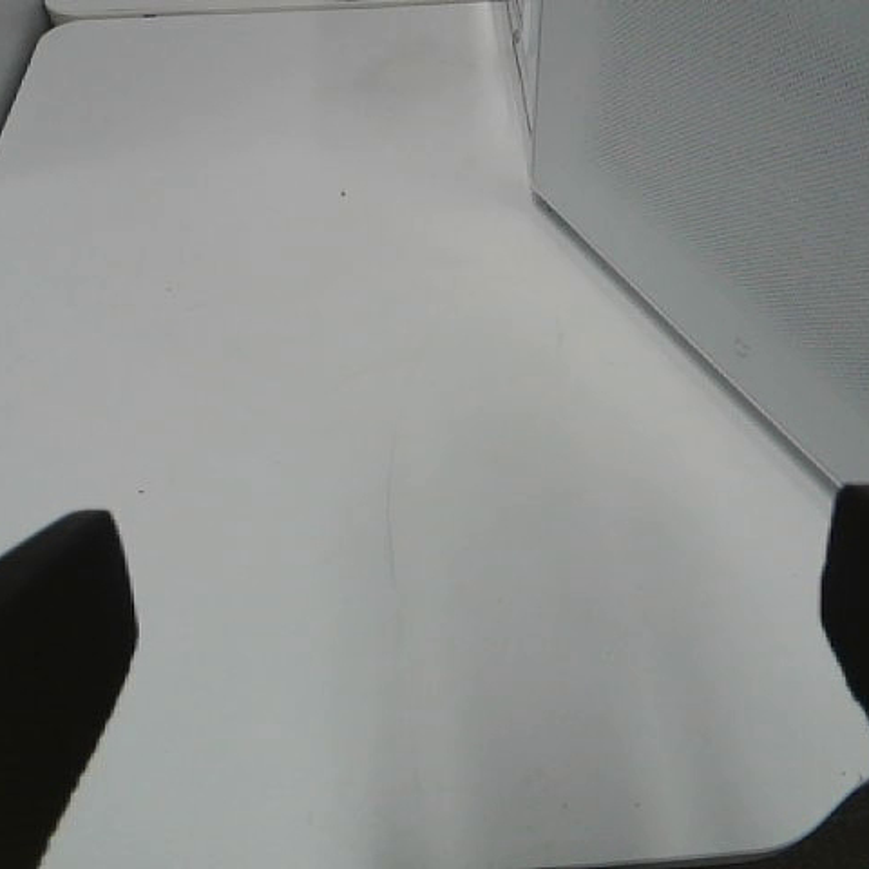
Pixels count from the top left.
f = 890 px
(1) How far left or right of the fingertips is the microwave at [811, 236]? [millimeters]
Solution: Should be 135 millimeters to the right.
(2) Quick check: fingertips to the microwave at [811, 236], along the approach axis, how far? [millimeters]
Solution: 250 millimeters more.
